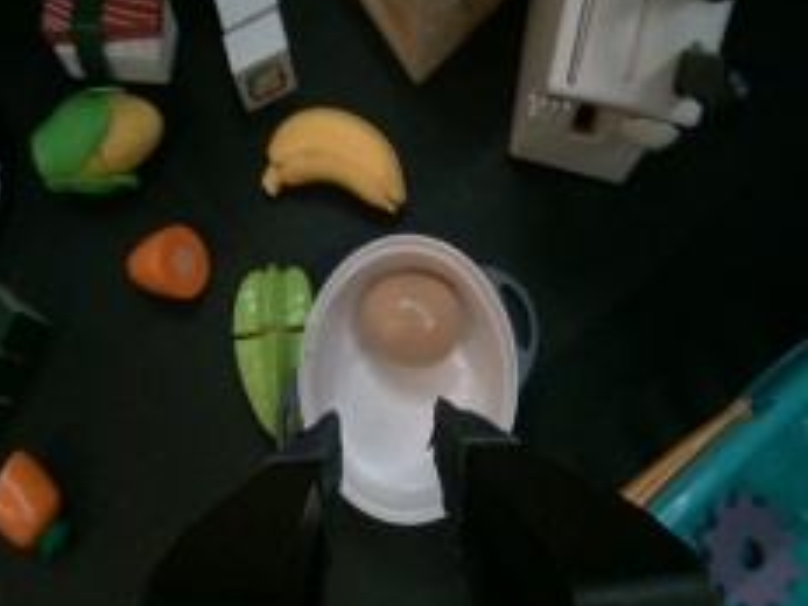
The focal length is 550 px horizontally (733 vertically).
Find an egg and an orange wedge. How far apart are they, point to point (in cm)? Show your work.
Egg: pixel (414, 320), depth ≈ 31.3 cm
Orange wedge: pixel (176, 264), depth ≈ 34.2 cm
Difference across the image ≈ 14.8 cm
Depth difference = 34.2 − 31.3 = 2.9 cm
Total distance = √(difference across the image² + depth difference²) = √(14.8² + 2.9²) = 15.1 cm
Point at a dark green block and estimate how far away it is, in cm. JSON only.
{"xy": [1, 317], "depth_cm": 33.6}
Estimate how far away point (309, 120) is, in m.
0.344
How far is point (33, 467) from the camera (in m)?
0.331
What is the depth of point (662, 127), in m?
0.282
